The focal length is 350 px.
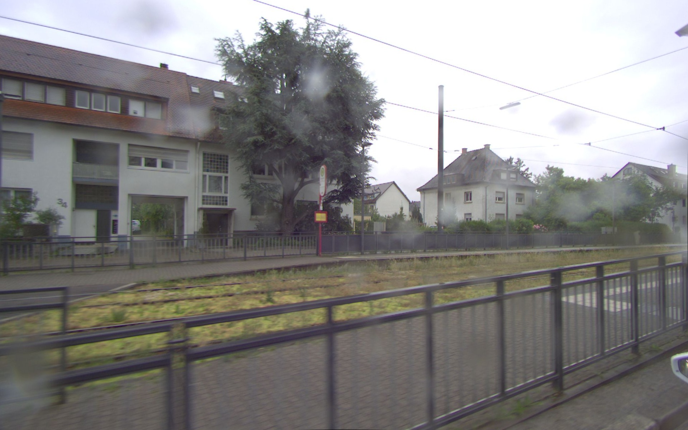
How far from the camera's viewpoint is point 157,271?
31.6ft

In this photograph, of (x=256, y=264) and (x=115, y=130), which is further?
(x=115, y=130)

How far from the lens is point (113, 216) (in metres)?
21.4

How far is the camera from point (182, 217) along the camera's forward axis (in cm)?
2464

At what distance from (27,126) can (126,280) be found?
15867mm

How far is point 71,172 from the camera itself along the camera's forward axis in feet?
63.1

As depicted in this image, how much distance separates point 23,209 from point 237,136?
10093 millimetres

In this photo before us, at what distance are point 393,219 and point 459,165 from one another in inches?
1091

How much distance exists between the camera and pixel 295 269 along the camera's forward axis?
10.9 metres

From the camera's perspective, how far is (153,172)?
21.1 m

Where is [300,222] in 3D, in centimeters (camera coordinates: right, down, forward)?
(-341, 33, 2593)

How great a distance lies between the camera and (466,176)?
158 ft

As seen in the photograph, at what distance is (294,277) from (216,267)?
90.9 inches

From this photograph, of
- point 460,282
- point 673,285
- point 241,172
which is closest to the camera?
point 673,285

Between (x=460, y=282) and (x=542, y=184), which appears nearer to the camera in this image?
(x=460, y=282)

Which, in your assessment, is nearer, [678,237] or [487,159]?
[678,237]

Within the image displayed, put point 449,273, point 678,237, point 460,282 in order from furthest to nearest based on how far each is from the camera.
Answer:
point 678,237 → point 449,273 → point 460,282

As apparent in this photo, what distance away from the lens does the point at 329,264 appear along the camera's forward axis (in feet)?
38.1

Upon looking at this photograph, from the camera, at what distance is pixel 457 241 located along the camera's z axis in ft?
59.5

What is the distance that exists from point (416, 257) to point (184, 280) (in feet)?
26.4

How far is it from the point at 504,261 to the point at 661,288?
34.3 ft

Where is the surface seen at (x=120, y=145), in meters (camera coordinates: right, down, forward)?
(-12.97, -3.97, 20.25)

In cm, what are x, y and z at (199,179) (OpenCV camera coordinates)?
(-941, -232, 2251)
